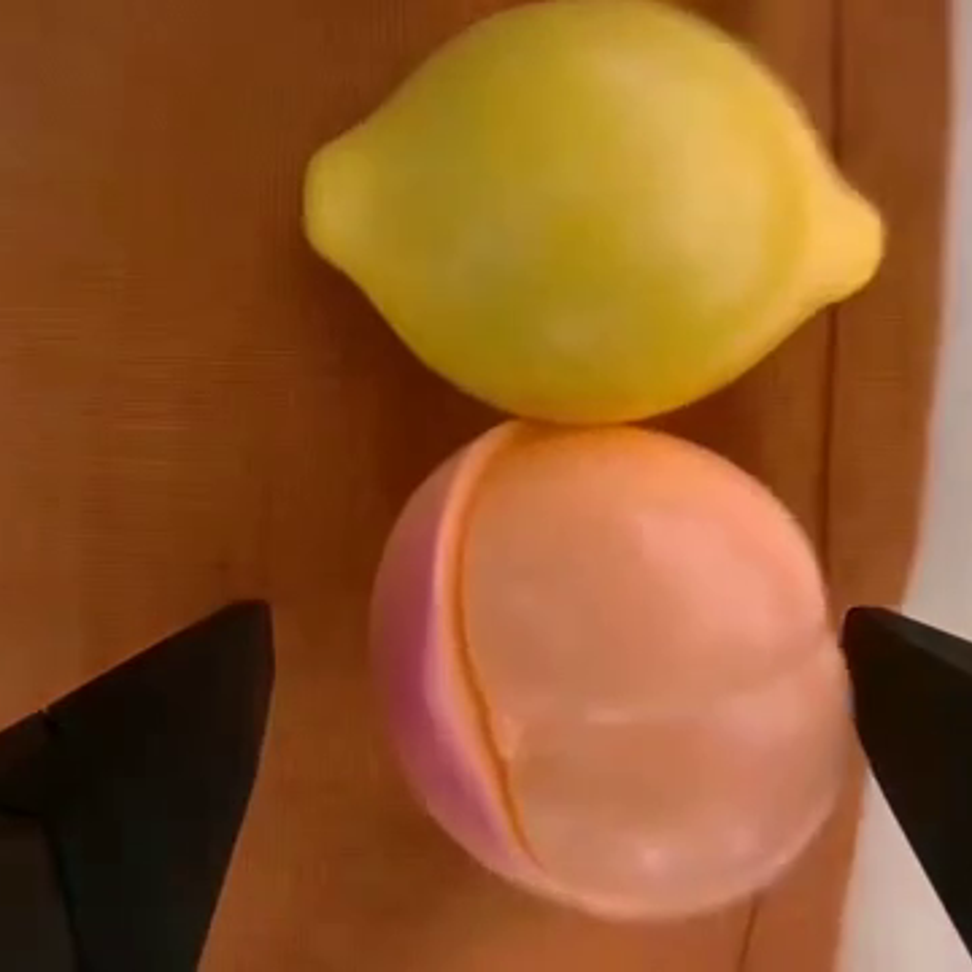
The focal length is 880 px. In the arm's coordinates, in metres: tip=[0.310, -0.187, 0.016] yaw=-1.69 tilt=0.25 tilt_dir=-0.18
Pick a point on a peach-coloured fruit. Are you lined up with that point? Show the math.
Peach-coloured fruit: at (619, 662)
Spot straight below the gripper: (545, 644)
Offset right in the image: about 0.006 m
Offset up in the image: about 0.004 m
Image right, in the arm's axes = (cos(yaw), sin(yaw)) = (cos(-1.69), sin(-1.69)) = (-0.119, -0.993)
Image up, in the arm's axes = (-sin(yaw), cos(yaw)) = (0.993, -0.119)
Move = offset right * image right + offset up * image up = 0.006 * (-0.119, -0.993) + 0.004 * (0.993, -0.119) = (0.003, -0.006) m
Goal = tip + move = (0.310, -0.187) + (0.003, -0.006) = (0.313, -0.193) m
Distance to move = sqrt(0.003^2 + (-0.006)^2) = 0.007 m
Lined up (within 0.02 m)? 0.007 < 0.02, so yes
